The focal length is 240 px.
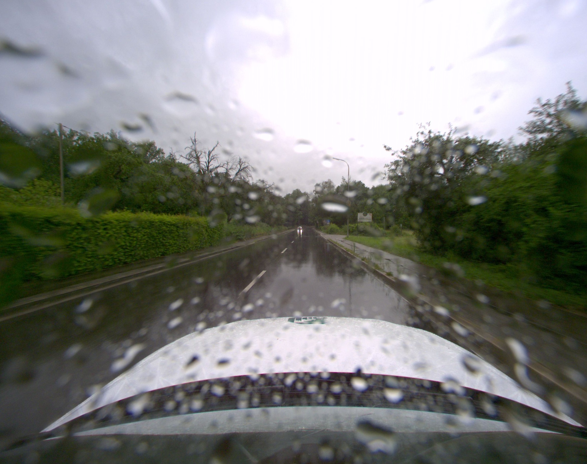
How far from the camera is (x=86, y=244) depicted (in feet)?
26.4

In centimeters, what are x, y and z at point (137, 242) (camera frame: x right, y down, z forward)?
(-634, 40, 1022)

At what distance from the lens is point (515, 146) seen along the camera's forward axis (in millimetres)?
6821

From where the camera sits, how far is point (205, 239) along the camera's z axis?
17194 millimetres

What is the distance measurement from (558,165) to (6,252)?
12.1m

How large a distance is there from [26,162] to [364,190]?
266 feet

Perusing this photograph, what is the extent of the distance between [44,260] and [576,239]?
12096 mm

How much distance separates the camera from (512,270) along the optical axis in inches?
217

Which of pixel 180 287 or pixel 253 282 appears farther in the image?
pixel 180 287

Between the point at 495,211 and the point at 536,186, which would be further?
the point at 495,211

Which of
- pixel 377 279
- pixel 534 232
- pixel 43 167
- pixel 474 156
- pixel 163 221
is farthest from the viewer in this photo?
pixel 43 167

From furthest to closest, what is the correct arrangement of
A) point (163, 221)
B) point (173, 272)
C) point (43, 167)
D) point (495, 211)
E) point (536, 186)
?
1. point (43, 167)
2. point (173, 272)
3. point (163, 221)
4. point (495, 211)
5. point (536, 186)

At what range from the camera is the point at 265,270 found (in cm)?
853

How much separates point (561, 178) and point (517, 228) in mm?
1543

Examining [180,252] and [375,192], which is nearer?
[180,252]

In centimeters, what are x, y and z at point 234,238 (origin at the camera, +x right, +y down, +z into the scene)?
(-611, 60, 2556)

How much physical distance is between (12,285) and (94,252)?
228cm

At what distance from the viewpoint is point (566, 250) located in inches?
177

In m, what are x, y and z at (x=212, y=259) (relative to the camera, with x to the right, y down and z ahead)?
(-5.96, 2.02, 18.34)

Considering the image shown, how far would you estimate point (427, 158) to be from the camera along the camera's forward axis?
7.99 m

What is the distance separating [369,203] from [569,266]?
200 ft

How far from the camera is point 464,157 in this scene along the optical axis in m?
8.80

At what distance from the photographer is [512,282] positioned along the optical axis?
4877 millimetres
